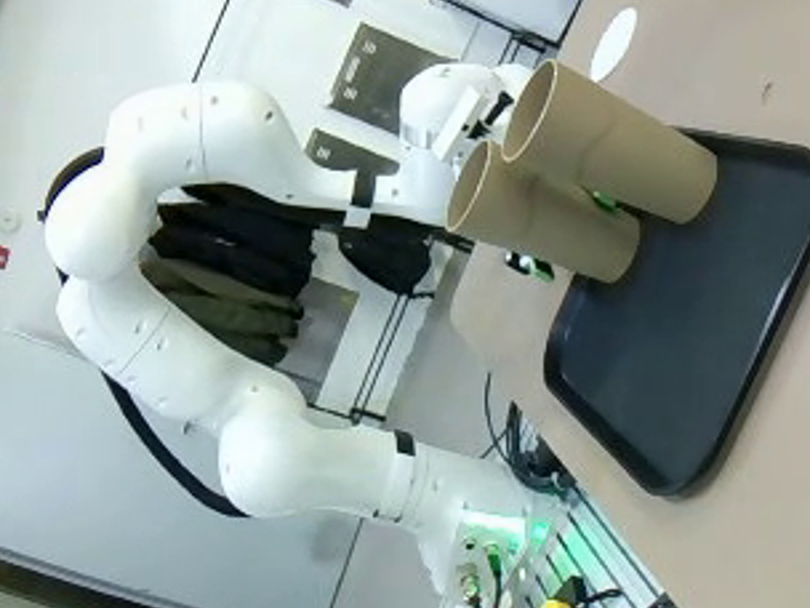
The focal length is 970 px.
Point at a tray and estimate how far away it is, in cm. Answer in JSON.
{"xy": [656, 353], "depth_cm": 75.2}
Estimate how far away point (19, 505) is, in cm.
413.5
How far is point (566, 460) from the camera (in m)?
0.83
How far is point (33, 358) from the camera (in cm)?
397.3
